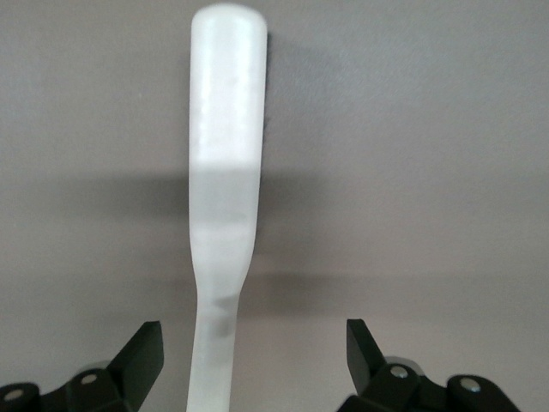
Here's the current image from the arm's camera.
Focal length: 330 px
Input: Less than 10 centimeters from the camera: is that where the spot at pixel (355, 311) is?
Output: no
Input: Give a pixel on the brush handle, and its distance along the optical axis in cm.
Output: (223, 172), 18 centimeters
